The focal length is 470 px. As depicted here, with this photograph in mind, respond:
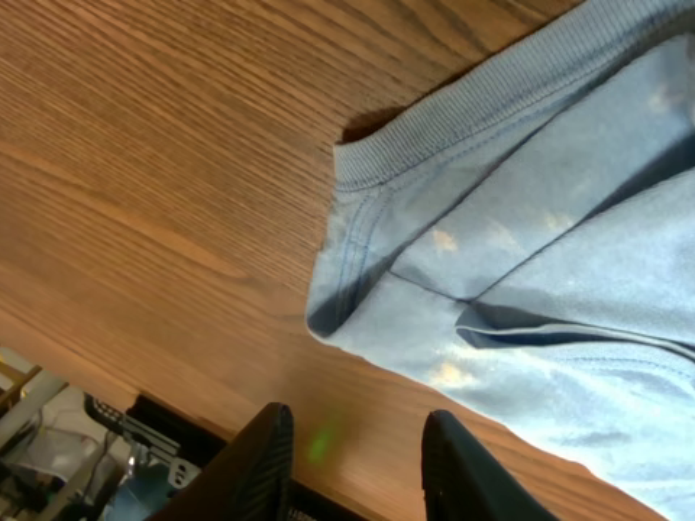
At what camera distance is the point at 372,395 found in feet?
0.893

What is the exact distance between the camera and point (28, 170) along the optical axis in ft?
0.850

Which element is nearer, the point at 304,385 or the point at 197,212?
the point at 197,212

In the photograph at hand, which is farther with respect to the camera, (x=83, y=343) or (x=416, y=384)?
(x=83, y=343)

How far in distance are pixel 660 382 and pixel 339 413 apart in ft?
0.589

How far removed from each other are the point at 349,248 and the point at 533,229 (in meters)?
0.075

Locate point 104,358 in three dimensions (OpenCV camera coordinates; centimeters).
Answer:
(-18.9, 7.7, 37.2)

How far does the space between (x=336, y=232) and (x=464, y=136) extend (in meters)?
0.069

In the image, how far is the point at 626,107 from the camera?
0.134 m

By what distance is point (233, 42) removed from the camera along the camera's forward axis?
0.554 ft

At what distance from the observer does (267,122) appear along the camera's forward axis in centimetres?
18.4

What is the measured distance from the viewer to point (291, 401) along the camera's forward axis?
0.311 metres

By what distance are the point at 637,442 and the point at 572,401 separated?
0.141 feet

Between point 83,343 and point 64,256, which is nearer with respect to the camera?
point 64,256

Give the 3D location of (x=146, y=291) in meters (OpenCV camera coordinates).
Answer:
(-0.122, 0.019, 0.290)

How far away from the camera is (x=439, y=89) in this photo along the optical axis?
0.501 feet

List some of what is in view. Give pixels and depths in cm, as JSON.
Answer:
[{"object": "shirt", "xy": [591, 248], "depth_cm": 16.5}]

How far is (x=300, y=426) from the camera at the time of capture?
328 millimetres
